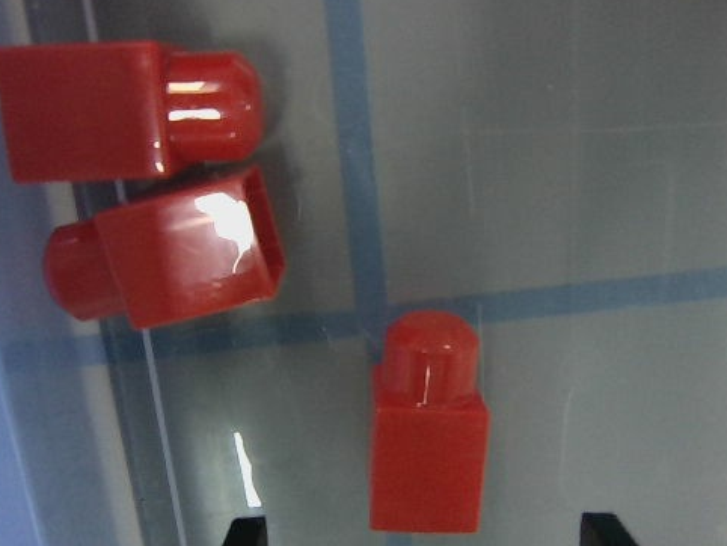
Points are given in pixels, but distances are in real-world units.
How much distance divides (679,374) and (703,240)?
0.044 m

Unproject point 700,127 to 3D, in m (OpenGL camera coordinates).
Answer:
(0.099, 0.043, -0.205)

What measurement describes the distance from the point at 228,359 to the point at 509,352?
88 millimetres

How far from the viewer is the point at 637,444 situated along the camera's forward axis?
0.231 meters

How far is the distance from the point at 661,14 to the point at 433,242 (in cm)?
8.9

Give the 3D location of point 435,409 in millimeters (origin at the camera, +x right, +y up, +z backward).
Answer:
(19, -36, -182)

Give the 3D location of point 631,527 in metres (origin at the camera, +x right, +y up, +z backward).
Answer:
(0.093, -0.088, -0.239)

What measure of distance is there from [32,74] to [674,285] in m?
0.187

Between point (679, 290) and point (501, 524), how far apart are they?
0.319 ft

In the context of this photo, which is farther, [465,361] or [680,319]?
[680,319]

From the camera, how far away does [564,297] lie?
0.217 m

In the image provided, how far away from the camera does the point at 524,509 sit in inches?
9.26

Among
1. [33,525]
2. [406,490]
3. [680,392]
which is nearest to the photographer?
[406,490]

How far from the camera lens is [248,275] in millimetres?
171

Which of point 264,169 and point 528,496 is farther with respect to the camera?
point 528,496

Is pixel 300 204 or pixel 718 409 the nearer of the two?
pixel 300 204

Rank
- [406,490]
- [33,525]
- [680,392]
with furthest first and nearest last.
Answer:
[680,392] → [33,525] → [406,490]

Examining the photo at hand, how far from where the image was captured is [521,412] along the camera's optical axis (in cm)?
22.6

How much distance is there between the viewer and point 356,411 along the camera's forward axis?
22.3cm

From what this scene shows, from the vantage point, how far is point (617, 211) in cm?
21.0

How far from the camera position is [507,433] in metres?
0.228

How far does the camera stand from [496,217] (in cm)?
20.9
